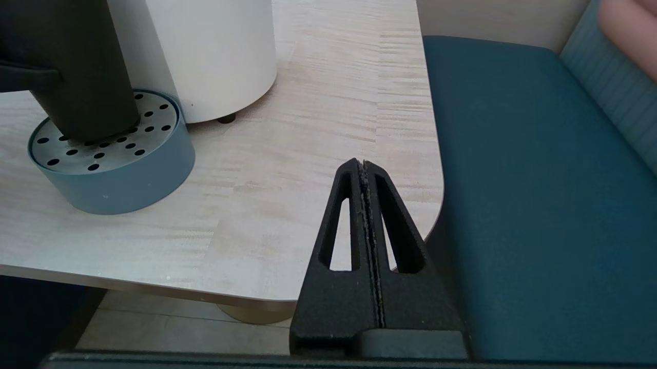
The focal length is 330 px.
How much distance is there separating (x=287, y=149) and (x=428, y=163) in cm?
13.9

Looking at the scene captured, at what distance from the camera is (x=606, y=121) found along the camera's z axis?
0.83 m

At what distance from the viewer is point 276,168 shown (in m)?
0.32

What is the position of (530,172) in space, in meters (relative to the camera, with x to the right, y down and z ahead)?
(0.430, -0.033, 0.710)

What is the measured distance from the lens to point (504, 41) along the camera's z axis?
1.27 m

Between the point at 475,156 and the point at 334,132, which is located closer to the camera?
the point at 334,132

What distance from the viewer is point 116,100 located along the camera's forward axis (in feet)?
0.86

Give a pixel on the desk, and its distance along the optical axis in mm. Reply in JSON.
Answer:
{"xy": [319, 127], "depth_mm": 357}

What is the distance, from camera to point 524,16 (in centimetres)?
120.1

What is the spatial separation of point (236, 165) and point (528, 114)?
821 millimetres

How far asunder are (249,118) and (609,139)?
2.826 ft

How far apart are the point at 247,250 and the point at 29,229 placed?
0.19 m

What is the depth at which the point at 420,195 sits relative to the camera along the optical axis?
295 mm

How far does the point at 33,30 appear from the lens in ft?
0.66

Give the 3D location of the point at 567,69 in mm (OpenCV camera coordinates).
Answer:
(722, -362, 999)

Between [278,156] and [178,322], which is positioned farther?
[178,322]

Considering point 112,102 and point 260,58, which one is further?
point 260,58

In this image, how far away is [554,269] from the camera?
55.8 centimetres
